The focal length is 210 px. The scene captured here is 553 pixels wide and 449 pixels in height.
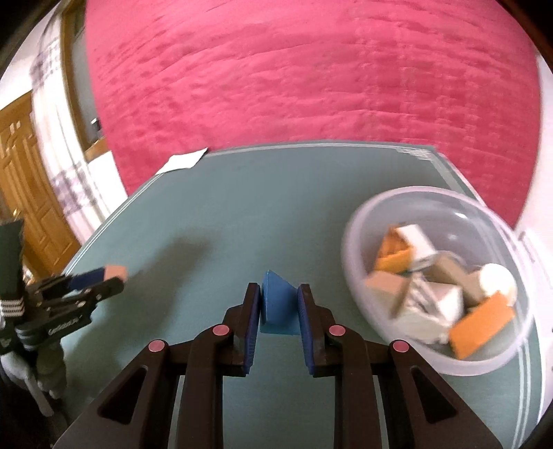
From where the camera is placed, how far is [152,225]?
1.083 ft

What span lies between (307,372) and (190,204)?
0.324 metres

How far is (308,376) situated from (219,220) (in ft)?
0.774

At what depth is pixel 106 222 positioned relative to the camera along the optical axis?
0.392 meters

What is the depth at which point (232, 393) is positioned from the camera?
4.95 inches

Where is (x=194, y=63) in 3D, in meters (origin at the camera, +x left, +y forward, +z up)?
(0.234, 0.420, 0.481)

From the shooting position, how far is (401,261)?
6.43 inches

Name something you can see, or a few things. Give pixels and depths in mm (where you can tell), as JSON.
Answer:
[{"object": "blue wedge-shaped block", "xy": [278, 305], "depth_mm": 108}, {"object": "clear plastic bowl", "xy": [352, 241]}, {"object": "cube", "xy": [115, 271], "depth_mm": 192}]

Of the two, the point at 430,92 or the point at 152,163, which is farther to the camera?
the point at 152,163

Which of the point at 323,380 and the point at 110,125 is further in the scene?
the point at 110,125

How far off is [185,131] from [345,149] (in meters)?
0.476

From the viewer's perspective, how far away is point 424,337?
0.396ft

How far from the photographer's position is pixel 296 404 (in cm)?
11.4

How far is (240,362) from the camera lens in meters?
0.065

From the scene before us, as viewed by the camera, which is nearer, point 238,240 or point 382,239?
point 382,239

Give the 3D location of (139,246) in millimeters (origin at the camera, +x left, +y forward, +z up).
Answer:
(221, 290, -20)

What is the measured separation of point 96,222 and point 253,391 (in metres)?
2.249

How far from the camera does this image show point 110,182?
1.322 m
